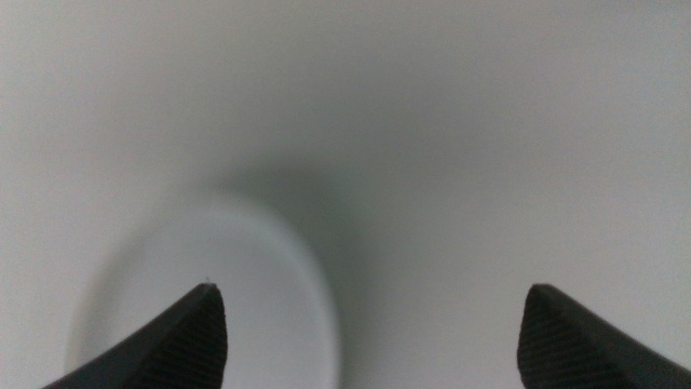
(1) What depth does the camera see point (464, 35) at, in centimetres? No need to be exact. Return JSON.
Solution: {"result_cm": 28}
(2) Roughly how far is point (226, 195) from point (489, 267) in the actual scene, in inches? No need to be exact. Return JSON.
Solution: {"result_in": 7}
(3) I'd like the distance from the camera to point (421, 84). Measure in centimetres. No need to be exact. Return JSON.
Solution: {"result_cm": 28}
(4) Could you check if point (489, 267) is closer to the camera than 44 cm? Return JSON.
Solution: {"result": true}
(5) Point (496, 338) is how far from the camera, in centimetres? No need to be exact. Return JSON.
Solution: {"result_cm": 25}
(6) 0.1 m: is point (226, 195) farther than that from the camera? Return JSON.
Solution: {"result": true}
